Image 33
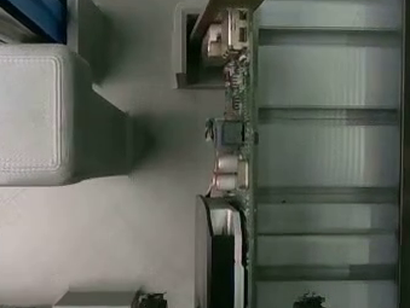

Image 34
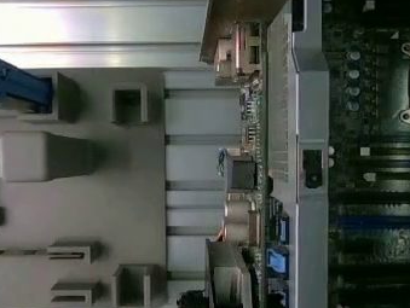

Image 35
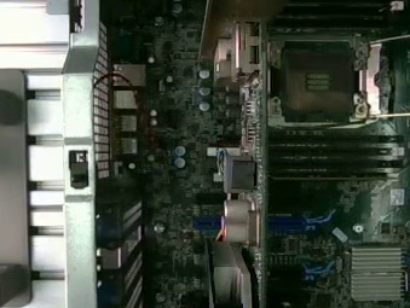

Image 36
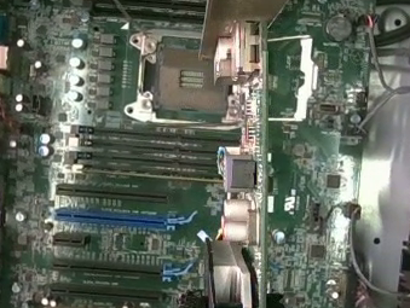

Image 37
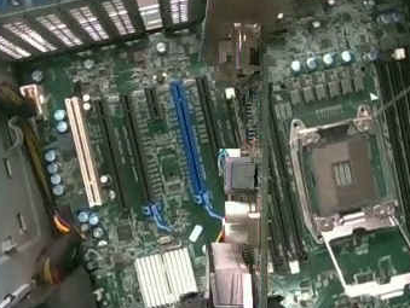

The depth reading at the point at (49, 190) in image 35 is 0.416 m.
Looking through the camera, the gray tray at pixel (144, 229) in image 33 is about 0.235 m away.
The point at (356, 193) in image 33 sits 0.240 m from the camera.
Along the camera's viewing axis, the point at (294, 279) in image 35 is 0.394 m out.
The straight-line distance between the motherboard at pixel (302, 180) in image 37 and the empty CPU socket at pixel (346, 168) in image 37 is 0.038 m.
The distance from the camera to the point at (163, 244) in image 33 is 0.235 m.
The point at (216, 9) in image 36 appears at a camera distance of 0.132 m.
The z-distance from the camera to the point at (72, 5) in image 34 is 0.416 m.
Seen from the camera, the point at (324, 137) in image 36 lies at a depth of 0.388 m.
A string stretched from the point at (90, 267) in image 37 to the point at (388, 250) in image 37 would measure 0.243 m.
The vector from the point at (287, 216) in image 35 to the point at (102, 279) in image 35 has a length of 0.170 m.
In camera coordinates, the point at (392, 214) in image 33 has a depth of 0.239 m.
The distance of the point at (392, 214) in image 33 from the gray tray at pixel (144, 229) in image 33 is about 0.125 m.
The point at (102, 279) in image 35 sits 0.288 m from the camera.
